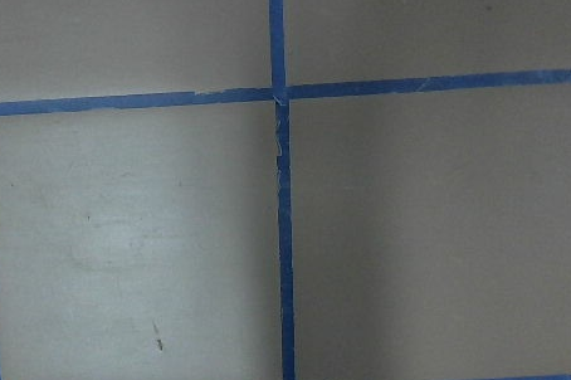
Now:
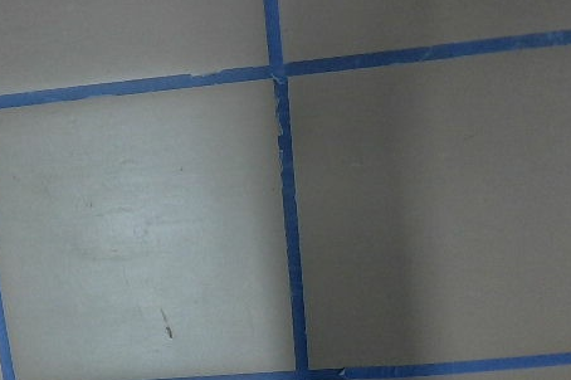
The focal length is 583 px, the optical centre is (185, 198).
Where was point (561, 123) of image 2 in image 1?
[546, 158]
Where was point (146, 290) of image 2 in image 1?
[139, 302]
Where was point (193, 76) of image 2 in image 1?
[196, 93]
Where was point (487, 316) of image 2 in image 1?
[468, 338]
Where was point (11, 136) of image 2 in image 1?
[11, 144]
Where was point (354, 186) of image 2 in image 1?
[347, 209]
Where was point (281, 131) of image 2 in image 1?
[280, 152]
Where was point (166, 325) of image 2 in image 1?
[157, 337]
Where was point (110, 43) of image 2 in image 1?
[115, 57]
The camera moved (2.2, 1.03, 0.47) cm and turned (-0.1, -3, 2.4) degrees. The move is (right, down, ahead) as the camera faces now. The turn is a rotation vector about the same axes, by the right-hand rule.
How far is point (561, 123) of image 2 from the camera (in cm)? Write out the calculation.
Match in image 1: (546, 158)
Lens distortion: small
With the camera's turn undone = (546, 158) rotated by (0.1, 3, -2.4) degrees = (588, 139)
Disparity in x = 588 - 561 = 27 px
Pixels from centre = 588 - 185 = 403 px
Depth = (focal length * move right - pixels from centre * move ahead) / disparity = (583 * 2.2 - 403 * 0.47) / 27 = (1282.6 - 189.41) / 27 = 1093.19 / 27 = 40.5 cm
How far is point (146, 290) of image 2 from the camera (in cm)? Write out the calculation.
Match in image 1: (139, 302)
Lens distortion: small
With the camera's turn undone = (139, 302) rotated by (0.1, 3, -2.4) degrees = (174, 302)
Disparity in x = 174 - 146 = 28 px
Pixels from centre = 174 - 185 = -11 px
Depth = (focal length * move right - pixels from centre * move ahead) / disparity = (583 * 2.2 - (-11) * 0.47) / 28 = (1282.6 - (-5.17)) / 28 = 1287.77 / 28 = 46.0 cm
